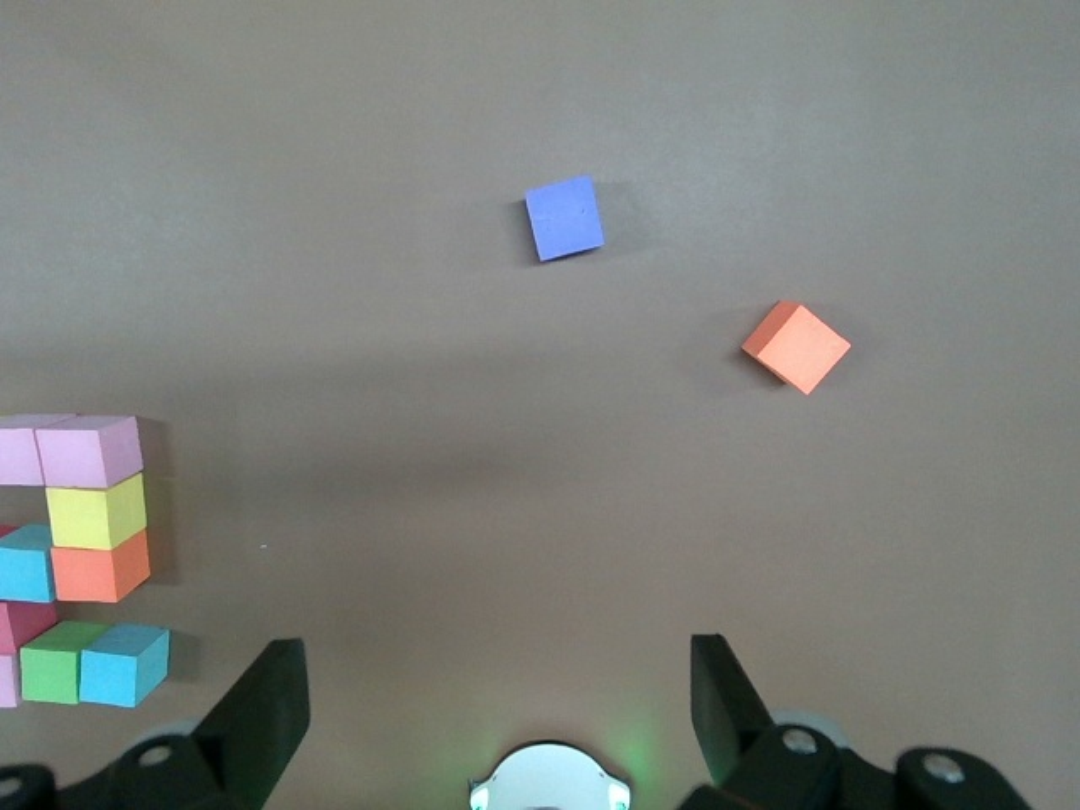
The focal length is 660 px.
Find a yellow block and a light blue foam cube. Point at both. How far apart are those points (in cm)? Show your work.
Yellow block: at (88, 518), depth ≈ 64.4 cm
Light blue foam cube: at (125, 665), depth ≈ 68.7 cm
Gap in the image plane ≈ 16.4 cm
Depth gap = 68.7 - 64.4 = 4.3 cm
Total distance = sqrt(gap in the image plane^2 + depth gap^2) = sqrt(16.4^2 + 4.3^2) = 17.0 cm
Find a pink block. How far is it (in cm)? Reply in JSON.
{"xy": [88, 451], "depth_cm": 62.6}
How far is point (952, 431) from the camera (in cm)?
65.6
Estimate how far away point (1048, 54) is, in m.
0.577
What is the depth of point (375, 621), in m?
0.728
